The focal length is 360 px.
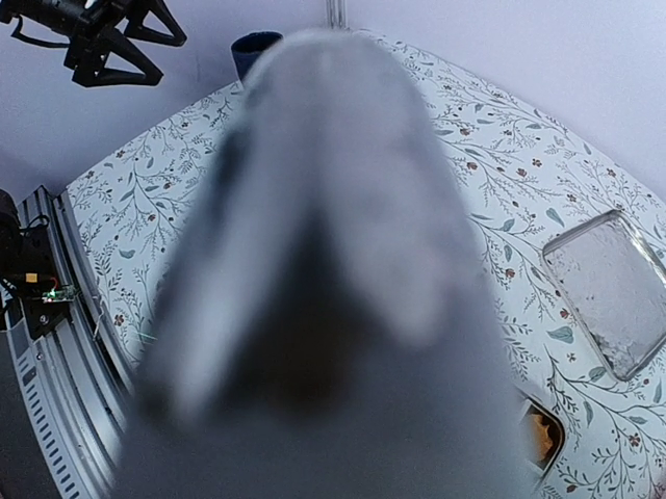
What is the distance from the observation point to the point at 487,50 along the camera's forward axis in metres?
0.53

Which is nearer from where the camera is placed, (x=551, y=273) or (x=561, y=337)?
(x=561, y=337)

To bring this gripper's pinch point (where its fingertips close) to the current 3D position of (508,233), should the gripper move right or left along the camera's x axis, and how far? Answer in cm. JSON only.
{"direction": "right", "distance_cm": 20.3}

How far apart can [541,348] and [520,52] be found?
1.582 ft

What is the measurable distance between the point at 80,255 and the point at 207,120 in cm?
29.4

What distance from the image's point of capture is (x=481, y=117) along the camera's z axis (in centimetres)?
50.5

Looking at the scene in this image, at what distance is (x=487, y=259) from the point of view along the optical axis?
1.199ft

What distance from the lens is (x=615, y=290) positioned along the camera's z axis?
32.8 cm

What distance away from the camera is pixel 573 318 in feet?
1.05

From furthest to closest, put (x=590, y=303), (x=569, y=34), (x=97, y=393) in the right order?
(x=569, y=34) > (x=590, y=303) > (x=97, y=393)

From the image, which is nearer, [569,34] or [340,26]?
[569,34]

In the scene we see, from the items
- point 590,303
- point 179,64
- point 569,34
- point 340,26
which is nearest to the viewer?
point 590,303

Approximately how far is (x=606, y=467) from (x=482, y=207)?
0.33 m

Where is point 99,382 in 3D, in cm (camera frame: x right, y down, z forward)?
(-25.5, 14.6, 30.8)

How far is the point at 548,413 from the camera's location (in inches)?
8.92

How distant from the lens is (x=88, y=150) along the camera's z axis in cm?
52.8

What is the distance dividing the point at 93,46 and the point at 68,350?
331 mm

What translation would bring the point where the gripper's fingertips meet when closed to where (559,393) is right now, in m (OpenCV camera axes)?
(0.218, 0.090, 0.185)

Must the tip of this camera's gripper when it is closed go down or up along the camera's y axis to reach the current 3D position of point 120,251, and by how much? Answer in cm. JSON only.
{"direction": "up", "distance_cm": 4.8}

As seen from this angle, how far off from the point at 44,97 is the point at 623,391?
0.89 metres

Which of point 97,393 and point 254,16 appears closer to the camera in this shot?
point 97,393

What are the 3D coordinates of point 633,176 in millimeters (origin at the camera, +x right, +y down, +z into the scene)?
(506, -121, 444)

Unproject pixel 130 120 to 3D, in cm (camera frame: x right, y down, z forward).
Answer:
(-38.1, -23.9, 56.0)

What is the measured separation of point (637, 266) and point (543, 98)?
1.083 feet

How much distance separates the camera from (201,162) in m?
0.48

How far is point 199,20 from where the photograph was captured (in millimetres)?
529

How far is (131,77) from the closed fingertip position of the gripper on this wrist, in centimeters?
34.1
